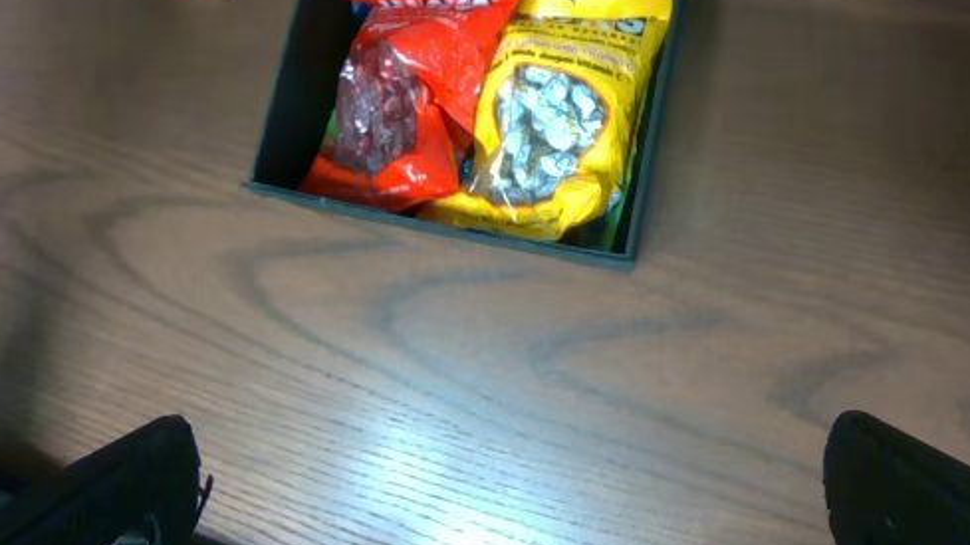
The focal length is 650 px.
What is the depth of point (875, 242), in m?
0.34
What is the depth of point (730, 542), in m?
0.34
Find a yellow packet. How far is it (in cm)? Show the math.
Position in the image: (572, 66)
Edges: (487, 73), (633, 136)
Span in the image = √((633 − 487)² + (136 − 73)²) = 159 px
Real span ≈ 8.2 cm
Distance = focal length × real span / span in the image = 650 × 8.2 / 159 = 33.5 cm
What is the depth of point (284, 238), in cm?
40.5
